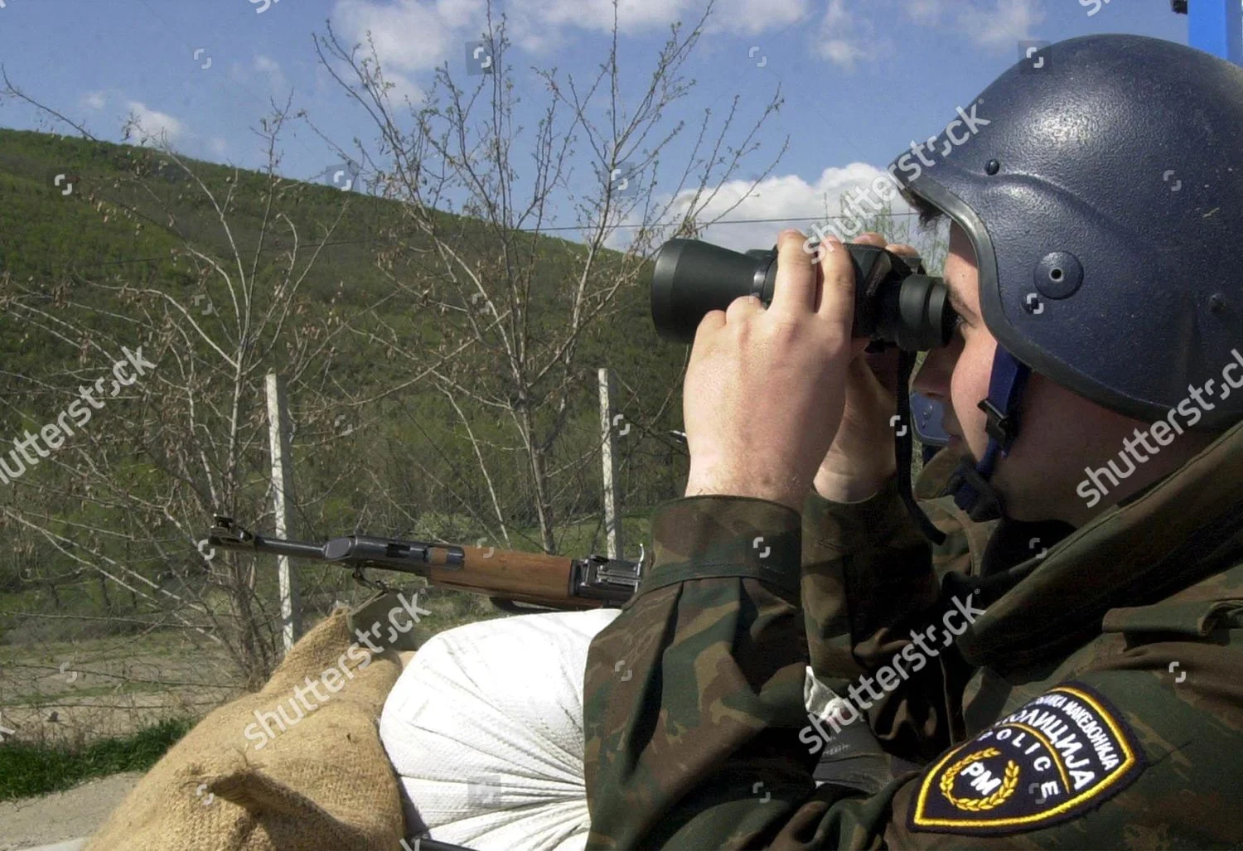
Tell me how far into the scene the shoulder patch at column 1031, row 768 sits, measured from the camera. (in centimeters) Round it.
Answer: 77 cm.
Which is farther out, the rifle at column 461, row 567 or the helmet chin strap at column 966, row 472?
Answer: The rifle.
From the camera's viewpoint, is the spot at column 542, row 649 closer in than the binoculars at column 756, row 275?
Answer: Nope
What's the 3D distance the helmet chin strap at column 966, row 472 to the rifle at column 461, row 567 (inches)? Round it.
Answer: Estimated: 37 in.
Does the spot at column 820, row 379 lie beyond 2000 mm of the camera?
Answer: Nope
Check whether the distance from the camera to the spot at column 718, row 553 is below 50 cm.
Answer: Nope
